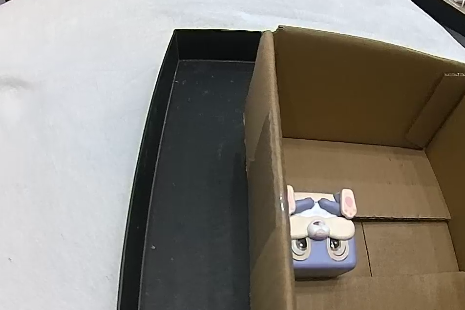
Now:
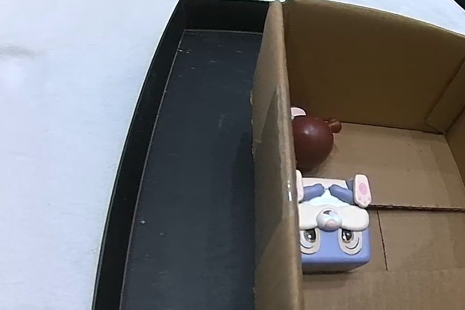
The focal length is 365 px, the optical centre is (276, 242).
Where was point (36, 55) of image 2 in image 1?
[33, 88]
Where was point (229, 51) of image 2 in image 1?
[222, 82]
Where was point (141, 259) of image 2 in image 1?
[154, 285]
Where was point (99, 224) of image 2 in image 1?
[111, 253]
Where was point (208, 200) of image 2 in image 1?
[213, 226]
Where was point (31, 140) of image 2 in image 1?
[36, 173]
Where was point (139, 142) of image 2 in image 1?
[145, 174]
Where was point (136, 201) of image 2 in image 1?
[145, 230]
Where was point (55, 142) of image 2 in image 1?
[61, 175]
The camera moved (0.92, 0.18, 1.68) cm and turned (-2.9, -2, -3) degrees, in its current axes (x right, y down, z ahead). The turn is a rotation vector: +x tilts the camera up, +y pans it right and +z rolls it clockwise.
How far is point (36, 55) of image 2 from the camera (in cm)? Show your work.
Match in image 1: (33, 88)
Lens distortion: too large to triangulate
Estimated depth: about 24.6 cm
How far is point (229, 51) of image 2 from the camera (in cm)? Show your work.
Match in image 1: (222, 82)
Lens distortion: too large to triangulate
Estimated depth: about 26.3 cm
